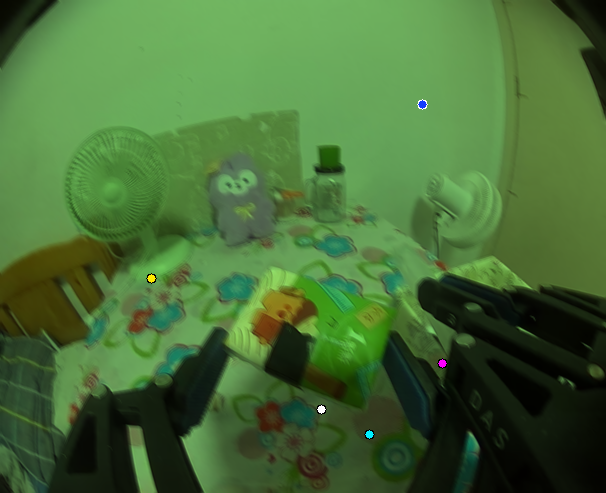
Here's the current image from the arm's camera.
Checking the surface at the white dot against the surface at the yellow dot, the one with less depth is the surface at the white dot.
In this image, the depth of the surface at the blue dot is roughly 674 mm.
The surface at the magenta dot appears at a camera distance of 158 mm.
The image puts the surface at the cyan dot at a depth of 188 mm.
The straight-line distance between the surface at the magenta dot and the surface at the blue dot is 845 mm.
